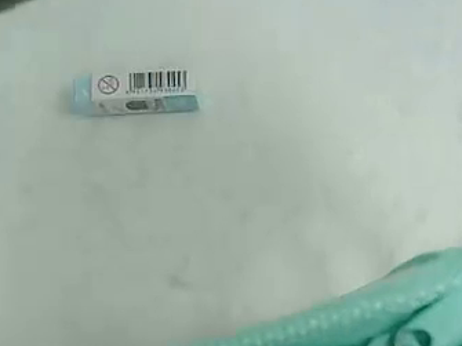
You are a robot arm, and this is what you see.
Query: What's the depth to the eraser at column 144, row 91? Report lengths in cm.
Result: 28.7cm.
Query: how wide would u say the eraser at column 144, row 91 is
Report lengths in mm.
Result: 19mm.
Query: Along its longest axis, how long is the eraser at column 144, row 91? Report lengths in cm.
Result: 5.5cm.
